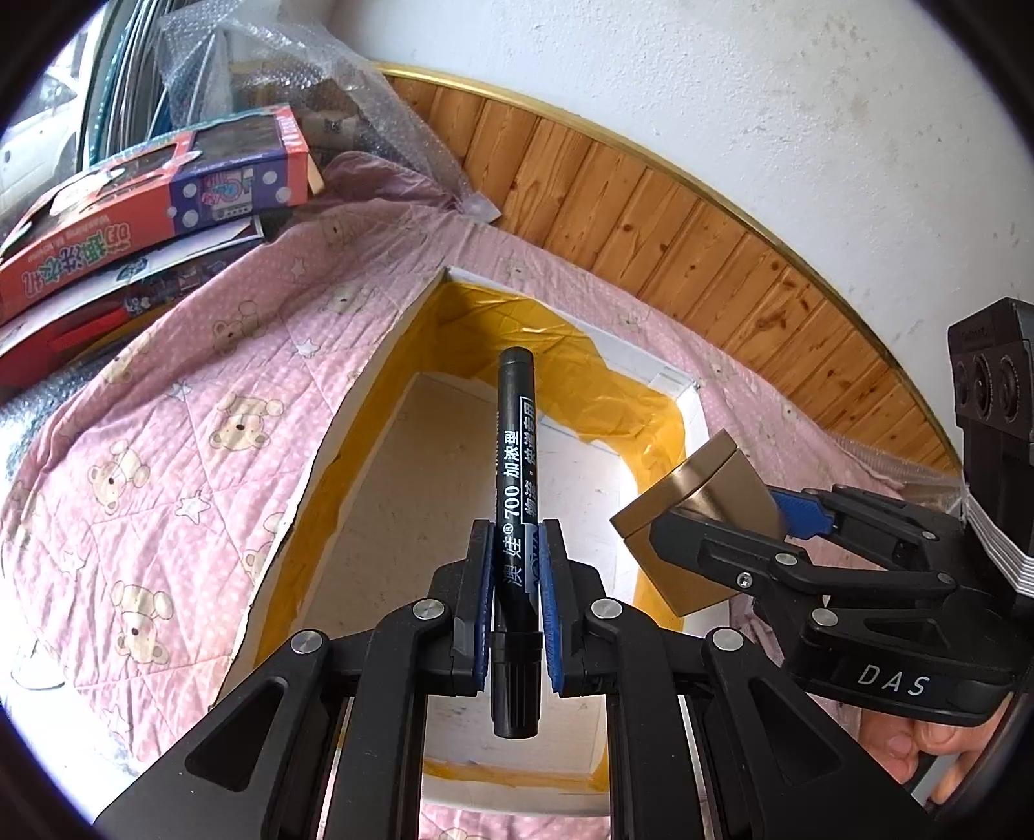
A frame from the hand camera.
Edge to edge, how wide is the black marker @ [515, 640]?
1.3 cm

